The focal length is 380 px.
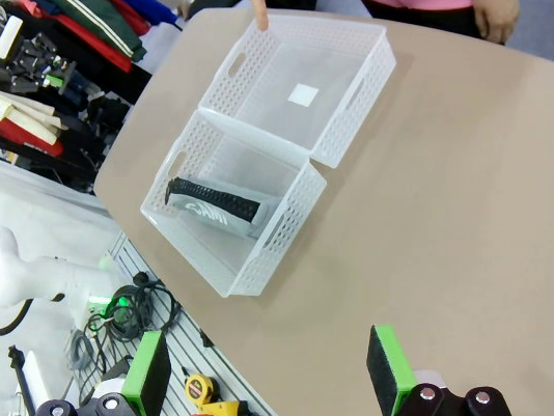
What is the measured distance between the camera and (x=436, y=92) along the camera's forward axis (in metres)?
0.474

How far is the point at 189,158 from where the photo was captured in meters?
0.678

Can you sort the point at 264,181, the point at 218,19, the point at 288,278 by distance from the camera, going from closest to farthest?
1. the point at 288,278
2. the point at 264,181
3. the point at 218,19

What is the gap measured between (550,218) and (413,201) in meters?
0.172

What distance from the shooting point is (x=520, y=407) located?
0.294 m

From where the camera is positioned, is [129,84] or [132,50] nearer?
[132,50]

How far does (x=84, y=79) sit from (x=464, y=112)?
1.815 m

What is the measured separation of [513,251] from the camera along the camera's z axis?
35.7 centimetres

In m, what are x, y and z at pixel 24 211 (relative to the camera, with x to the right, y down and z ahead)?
(-1.251, -0.002, 1.580)

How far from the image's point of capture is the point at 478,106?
1.414 feet

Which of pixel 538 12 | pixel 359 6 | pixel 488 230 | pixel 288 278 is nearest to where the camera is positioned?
pixel 488 230

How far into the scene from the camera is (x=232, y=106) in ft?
2.266

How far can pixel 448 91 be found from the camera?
46.2 centimetres

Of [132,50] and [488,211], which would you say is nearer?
[488,211]

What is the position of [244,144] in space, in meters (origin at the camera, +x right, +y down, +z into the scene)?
(-0.057, -0.112, 0.657)

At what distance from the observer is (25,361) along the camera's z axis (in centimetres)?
105.8

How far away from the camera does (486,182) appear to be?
0.400 meters

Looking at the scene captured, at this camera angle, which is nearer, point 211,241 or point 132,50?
point 211,241

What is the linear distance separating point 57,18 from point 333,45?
4.559 feet

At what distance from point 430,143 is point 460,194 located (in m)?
0.082

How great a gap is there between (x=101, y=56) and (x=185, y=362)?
5.214ft

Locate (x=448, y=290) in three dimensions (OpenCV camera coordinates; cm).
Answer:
(19.4, 9.1, 38.7)

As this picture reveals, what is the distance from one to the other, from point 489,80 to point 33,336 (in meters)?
1.858
